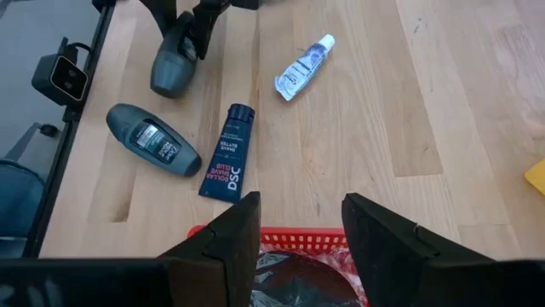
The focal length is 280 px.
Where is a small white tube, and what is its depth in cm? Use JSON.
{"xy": [304, 66], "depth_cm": 32.4}
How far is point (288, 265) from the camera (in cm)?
20.9
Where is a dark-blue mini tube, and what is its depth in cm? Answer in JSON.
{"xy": [226, 162], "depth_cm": 28.9}
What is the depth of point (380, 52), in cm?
34.2
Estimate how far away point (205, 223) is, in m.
0.28
